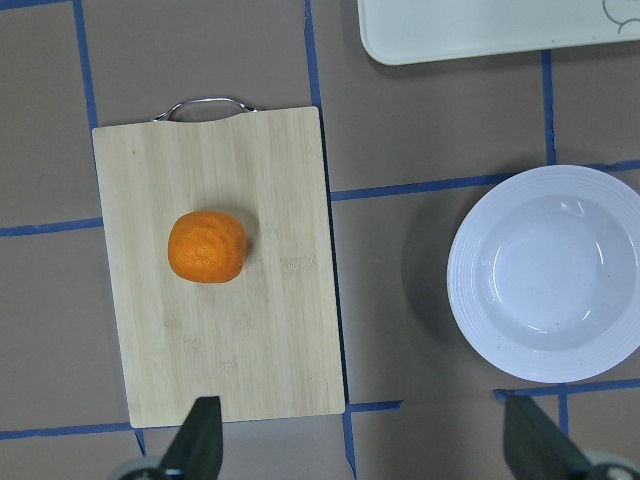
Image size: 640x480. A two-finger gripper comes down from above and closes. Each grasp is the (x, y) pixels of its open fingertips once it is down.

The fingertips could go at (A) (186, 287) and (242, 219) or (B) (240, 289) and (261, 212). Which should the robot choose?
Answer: A

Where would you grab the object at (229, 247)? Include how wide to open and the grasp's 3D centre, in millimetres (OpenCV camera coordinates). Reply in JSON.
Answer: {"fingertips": [[162, 244], [252, 246]], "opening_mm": 90, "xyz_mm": [-116, 7, 460]}

